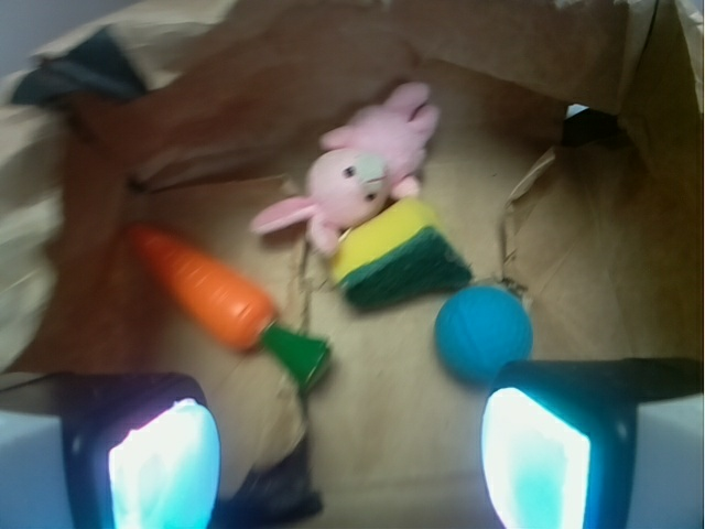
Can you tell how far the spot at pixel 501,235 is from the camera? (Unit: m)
0.184 m.
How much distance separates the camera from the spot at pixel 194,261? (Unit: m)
0.174 m.
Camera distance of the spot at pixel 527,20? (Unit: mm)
126 mm.
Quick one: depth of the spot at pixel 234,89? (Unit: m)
0.167 m.
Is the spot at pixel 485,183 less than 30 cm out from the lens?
Yes.
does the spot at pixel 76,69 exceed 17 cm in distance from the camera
No.
